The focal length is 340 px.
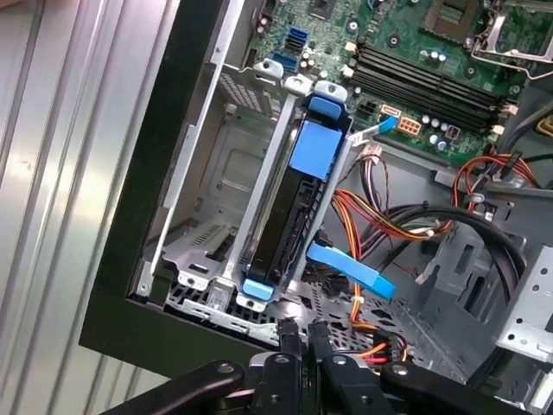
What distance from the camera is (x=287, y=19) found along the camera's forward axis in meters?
0.317

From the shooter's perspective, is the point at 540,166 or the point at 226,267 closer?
the point at 226,267

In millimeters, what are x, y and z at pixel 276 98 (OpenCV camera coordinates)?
(0, -77, 233)

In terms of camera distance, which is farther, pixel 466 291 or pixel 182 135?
pixel 466 291

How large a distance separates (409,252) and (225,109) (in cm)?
24.0

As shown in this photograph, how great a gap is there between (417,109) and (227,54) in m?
0.215

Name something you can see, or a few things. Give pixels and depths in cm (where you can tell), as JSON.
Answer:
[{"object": "disk", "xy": [289, 220], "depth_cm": 19.7}, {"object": "blue flat cable", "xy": [354, 271]}]

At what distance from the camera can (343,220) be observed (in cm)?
30.0

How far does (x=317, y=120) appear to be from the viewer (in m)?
0.187

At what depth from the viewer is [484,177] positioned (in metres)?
0.314

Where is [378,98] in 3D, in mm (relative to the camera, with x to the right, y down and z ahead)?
(96, -107, 323)

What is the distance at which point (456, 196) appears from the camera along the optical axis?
1.060 feet

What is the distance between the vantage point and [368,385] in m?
0.097

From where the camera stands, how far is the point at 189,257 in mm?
220

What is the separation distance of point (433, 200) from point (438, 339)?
0.134 metres

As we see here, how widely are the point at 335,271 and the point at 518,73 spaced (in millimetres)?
251

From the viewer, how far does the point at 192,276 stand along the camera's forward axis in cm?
19.9

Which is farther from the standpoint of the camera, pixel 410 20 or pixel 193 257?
pixel 410 20
